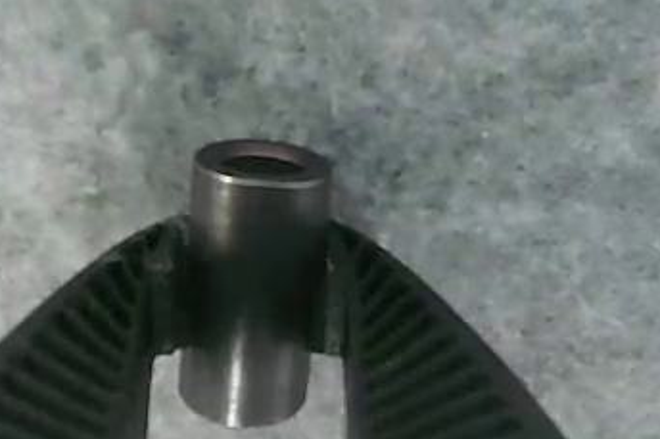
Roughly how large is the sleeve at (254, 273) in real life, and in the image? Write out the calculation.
Real size ~ 3.8 cm
Endpoints: (254, 140), (254, 426)
Apparent size = 426 - 140 = 286 px
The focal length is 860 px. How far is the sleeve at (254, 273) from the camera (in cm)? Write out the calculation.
Depth = focal length * real size / apparent size = 860 * 3.8 / 286 = 11.4 cm
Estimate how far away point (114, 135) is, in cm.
12.5
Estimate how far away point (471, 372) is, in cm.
9.5
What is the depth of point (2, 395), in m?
0.090
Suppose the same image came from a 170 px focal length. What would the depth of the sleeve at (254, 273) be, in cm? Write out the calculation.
Depth = focal length * real size / apparent size = 170 * 3.8 / 286 = 2.3 cm
